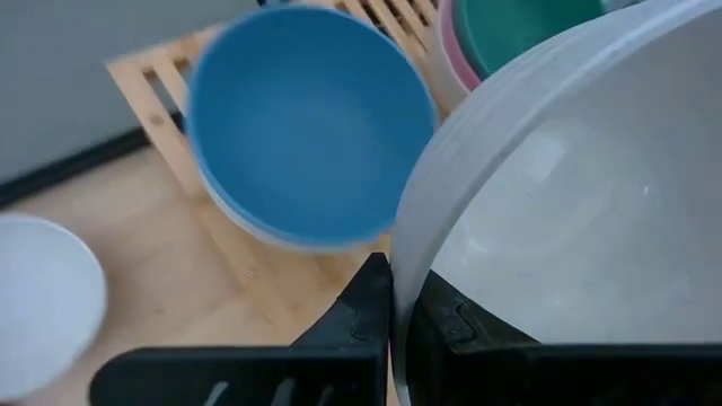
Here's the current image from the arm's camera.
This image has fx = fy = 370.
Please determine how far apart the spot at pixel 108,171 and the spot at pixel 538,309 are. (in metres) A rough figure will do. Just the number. 0.46
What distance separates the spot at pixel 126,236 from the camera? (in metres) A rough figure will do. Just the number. 0.41
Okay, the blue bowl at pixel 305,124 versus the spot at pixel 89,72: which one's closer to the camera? blue bowl at pixel 305,124
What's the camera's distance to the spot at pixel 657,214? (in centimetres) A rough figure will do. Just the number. 14
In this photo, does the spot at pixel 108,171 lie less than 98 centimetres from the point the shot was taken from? Yes.
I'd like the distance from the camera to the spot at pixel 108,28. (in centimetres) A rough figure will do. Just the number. 44
